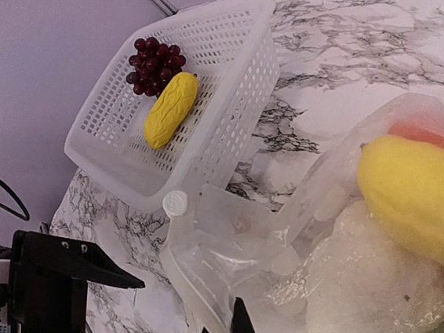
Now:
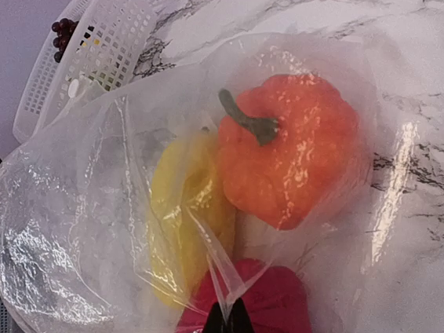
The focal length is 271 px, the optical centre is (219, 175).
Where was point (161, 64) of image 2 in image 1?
[294, 135]
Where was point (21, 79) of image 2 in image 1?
[68, 86]
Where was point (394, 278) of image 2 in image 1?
out of view
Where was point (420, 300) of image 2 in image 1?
out of view
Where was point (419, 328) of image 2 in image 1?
out of view
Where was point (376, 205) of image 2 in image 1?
out of view
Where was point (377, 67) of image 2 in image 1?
out of view
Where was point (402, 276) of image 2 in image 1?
out of view
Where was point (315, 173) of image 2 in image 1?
out of view
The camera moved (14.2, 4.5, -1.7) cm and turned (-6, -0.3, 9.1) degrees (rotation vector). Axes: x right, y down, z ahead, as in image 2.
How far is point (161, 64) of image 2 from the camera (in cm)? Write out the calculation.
Same point in image 1: (294, 135)
Lens distortion: too large to triangulate
Estimated depth ≈ 29.6 cm
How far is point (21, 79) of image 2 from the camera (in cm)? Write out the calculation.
Same point in image 1: (68, 86)
Lens distortion: too large to triangulate
Estimated depth ≈ 60.0 cm
